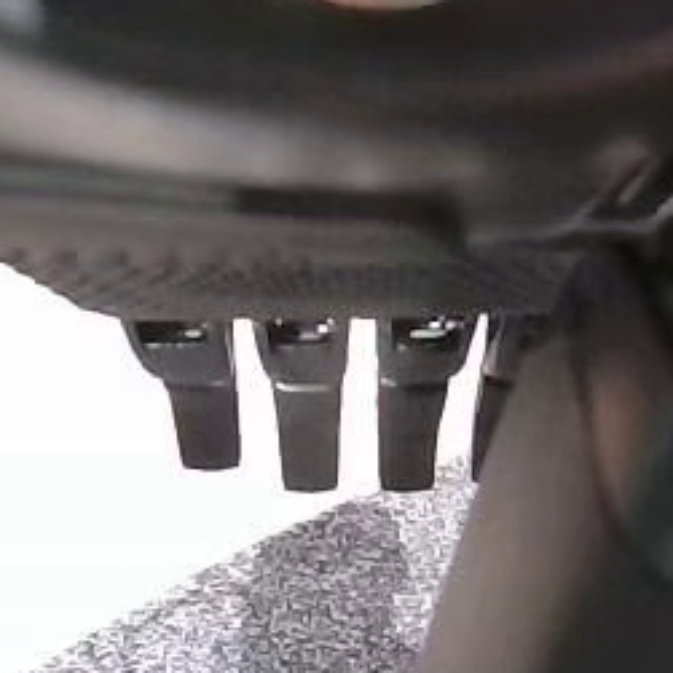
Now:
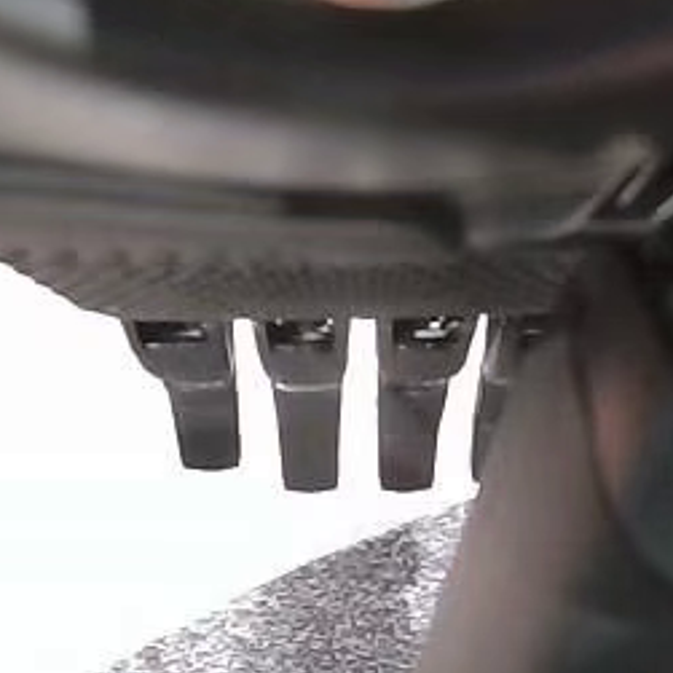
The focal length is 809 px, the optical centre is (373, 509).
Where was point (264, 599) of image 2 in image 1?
[198, 587]
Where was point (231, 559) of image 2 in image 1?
[163, 548]
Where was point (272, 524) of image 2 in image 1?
[202, 511]
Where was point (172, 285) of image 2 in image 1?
on the gripper
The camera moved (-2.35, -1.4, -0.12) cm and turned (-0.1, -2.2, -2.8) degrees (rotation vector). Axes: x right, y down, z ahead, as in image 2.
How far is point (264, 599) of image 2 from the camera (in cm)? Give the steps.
Match in image 1: (198, 587)
Lens distortion: small
Without the rotation = (198, 587) rotated by (0.1, 2.2, 2.8) degrees = (227, 577)
Shift in x = 227 − 264 = -37 px
Pixels from centre = 227 − 373 = -146 px
Depth = (focal length × move right − pixels from centre × move ahead) ÷ shift = (809 × (-2.35) − (-146) × (-0.12)) ÷ (-37) = (-1901.15 − 17.52) ÷ (-37) = -1918.67 ÷ (-37) = 51.9 cm
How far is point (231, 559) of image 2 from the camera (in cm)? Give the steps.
Match in image 1: (163, 548)
Lens distortion: small
Without the rotation = (163, 548) rotated by (0.1, 2.2, 2.8) degrees = (194, 537)
Shift in x = 194 − 231 = -37 px
Pixels from centre = 194 − 373 = -179 px
Depth = (focal length × move right − pixels from centre × move ahead) ÷ shift = (809 × (-2.35) − (-179) × (-0.12)) ÷ (-37) = (-1901.15 − 21.48) ÷ (-37) = -1922.63 ÷ (-37) = 52.0 cm
